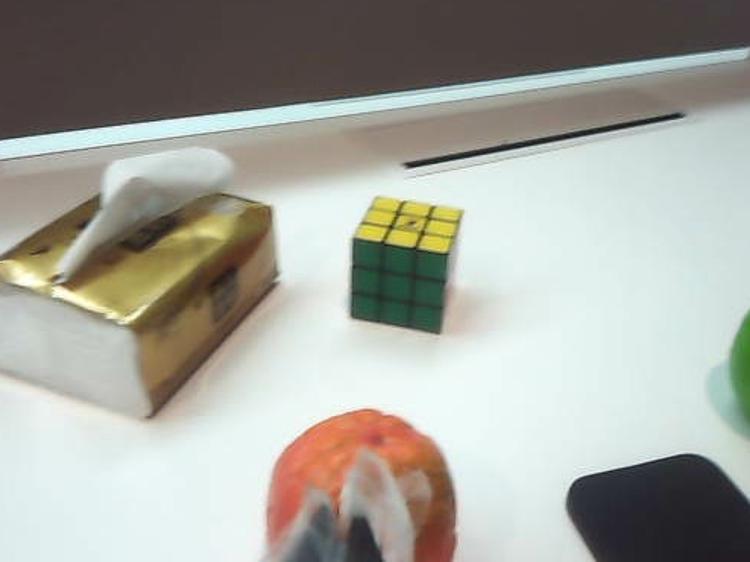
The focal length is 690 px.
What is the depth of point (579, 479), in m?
0.317
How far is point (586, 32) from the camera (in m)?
0.809
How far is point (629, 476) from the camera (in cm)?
32.0
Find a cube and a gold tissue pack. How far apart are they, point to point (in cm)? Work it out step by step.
Cube: pixel (403, 243), depth ≈ 38.8 cm
Gold tissue pack: pixel (113, 337), depth ≈ 31.6 cm
Gap in the image plane ≈ 14.0 cm
Depth gap = 38.8 − 31.6 = 7.2 cm
Distance = √(gap in the image plane² + depth gap²) = √(14.0² + 7.2²) = 15.7 cm
